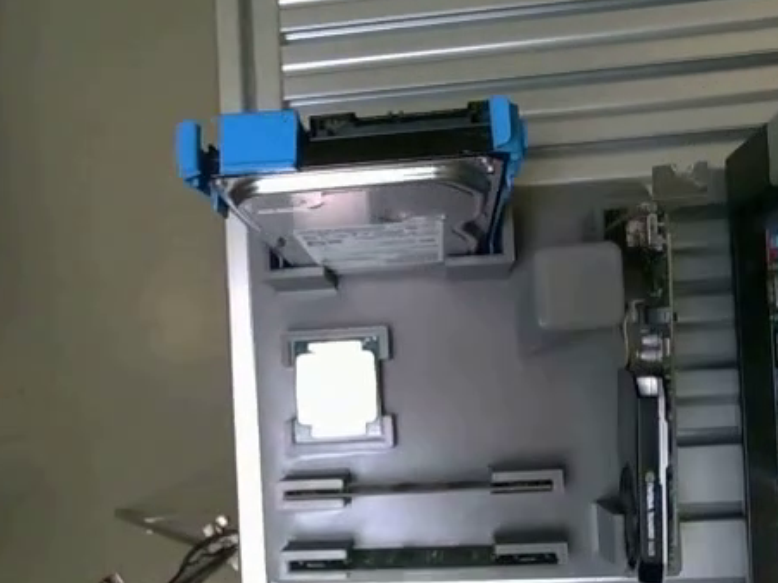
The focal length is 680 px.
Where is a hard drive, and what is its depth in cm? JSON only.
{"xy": [351, 194], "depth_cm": 23.6}
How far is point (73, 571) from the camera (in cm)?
129.5
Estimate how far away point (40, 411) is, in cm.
131.9
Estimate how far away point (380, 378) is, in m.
0.362
